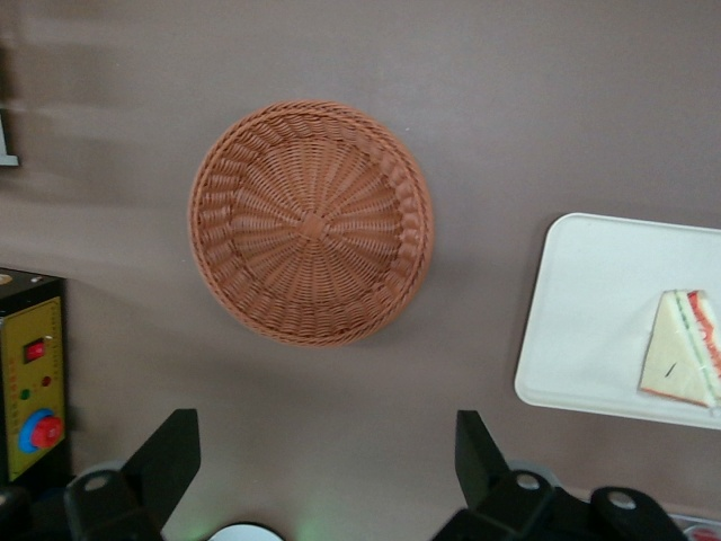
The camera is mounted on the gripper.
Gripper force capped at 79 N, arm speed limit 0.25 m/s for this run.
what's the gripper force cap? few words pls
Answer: 79 N
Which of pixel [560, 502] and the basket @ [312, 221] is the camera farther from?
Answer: basket @ [312, 221]
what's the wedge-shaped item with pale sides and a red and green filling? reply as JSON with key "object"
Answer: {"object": "sandwich"}
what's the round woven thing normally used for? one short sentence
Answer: It's used for holding or serving items such as bread or fruit.
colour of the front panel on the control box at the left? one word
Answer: Yellow
